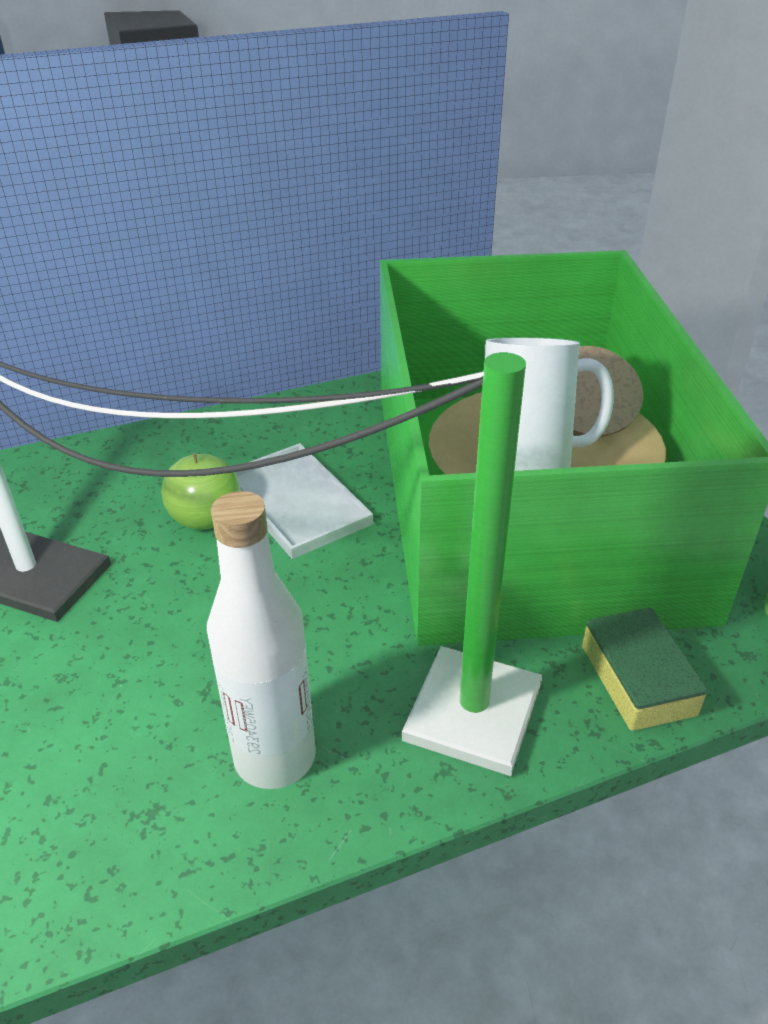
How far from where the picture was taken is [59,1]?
2888mm

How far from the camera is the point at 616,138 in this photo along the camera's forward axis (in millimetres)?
3326

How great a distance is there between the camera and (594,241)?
9.500ft

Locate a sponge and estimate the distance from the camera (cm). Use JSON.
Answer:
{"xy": [643, 668], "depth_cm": 64.9}

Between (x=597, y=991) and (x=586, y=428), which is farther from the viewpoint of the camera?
(x=597, y=991)

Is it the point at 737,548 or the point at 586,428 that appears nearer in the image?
the point at 737,548

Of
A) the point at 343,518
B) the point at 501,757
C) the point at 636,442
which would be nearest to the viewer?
the point at 501,757

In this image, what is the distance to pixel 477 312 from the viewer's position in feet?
3.07

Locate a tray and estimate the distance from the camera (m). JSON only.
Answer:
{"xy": [304, 503], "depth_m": 0.852}

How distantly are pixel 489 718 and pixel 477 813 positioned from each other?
2.80 inches

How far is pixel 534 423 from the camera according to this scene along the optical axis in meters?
0.68

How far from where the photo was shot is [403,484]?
758mm

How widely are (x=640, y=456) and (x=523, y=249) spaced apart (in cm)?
226.0

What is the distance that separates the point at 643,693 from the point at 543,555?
0.405 ft

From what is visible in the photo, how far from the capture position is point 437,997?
106.8 centimetres

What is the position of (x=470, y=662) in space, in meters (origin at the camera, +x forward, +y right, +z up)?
(0.607, 0.061, -0.106)

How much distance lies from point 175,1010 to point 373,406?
774 mm

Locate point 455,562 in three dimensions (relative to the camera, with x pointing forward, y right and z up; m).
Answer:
(0.655, 0.054, -0.038)

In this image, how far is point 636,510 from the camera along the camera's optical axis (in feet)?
2.09
